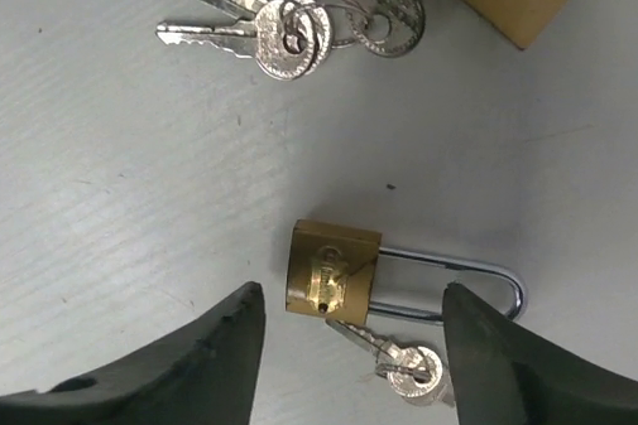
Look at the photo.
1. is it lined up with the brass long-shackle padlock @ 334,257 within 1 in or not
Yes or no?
Yes.
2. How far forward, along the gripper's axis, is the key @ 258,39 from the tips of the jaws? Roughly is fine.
Approx. 4 cm.
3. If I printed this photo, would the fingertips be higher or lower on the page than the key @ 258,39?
Lower.
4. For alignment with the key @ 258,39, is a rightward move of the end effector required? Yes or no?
No.
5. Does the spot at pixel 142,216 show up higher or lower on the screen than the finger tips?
Higher.
